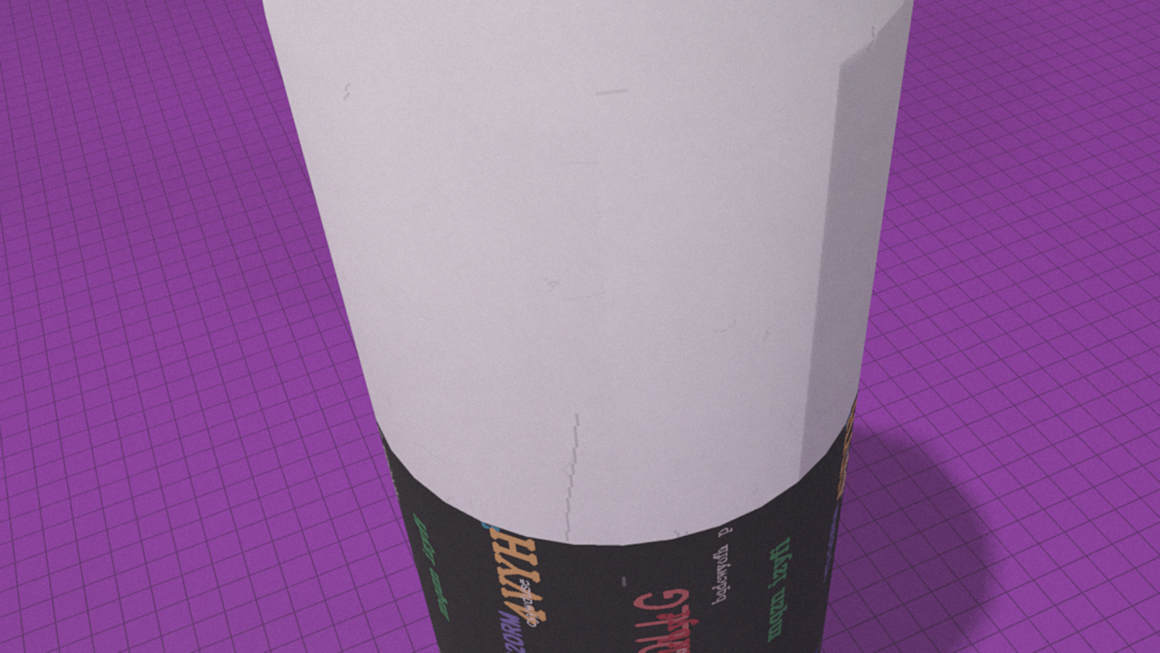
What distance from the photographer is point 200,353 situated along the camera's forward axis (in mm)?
446

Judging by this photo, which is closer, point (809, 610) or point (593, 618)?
point (593, 618)

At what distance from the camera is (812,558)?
21.5 centimetres

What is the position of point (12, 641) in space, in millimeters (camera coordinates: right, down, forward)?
(-171, 95, 361)

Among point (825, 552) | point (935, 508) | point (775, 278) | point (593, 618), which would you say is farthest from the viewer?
point (935, 508)

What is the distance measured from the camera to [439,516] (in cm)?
19.9

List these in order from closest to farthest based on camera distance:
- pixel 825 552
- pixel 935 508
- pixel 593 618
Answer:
pixel 593 618, pixel 825 552, pixel 935 508

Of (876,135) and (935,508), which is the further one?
(935,508)

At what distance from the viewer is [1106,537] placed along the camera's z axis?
14.29 inches

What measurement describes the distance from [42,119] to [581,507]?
1.579 ft

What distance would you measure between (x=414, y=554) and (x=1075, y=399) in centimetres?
26.3

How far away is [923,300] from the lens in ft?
1.449

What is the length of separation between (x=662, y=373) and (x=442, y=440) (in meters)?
0.040

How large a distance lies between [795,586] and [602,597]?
41mm

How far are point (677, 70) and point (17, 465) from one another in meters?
0.356

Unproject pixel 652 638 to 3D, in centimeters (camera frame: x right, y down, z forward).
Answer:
(1.2, 5.3, 20.4)

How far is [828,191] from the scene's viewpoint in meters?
0.151

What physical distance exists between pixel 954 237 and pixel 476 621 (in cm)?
31.1

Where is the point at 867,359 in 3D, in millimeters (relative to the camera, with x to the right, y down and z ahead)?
(101, 12, 422)

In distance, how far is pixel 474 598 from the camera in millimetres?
210

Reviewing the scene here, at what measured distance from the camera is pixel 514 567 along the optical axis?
0.640ft

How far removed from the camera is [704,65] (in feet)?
0.429
